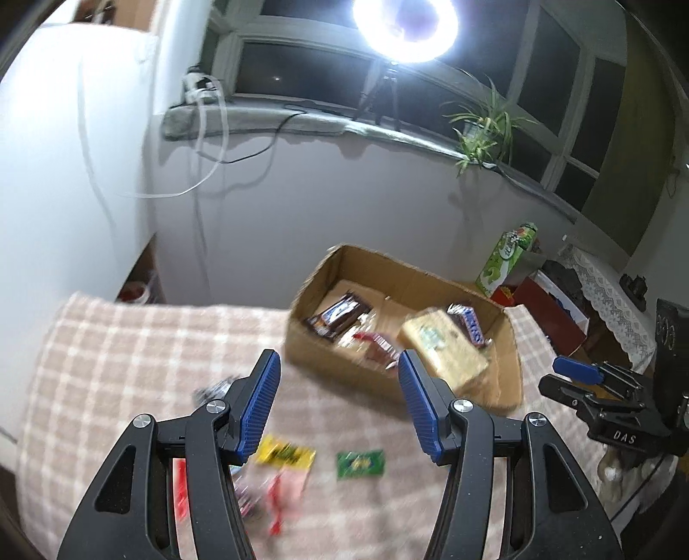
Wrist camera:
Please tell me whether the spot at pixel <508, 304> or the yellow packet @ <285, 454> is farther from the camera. spot at pixel <508, 304>
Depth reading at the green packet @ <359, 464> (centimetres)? 19.4
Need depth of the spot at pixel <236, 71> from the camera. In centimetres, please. 85.6
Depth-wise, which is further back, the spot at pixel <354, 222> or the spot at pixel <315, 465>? spot at pixel <354, 222>
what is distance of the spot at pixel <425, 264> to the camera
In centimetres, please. 83.0
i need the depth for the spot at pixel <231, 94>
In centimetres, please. 93.0
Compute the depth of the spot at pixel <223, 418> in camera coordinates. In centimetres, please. 6.9
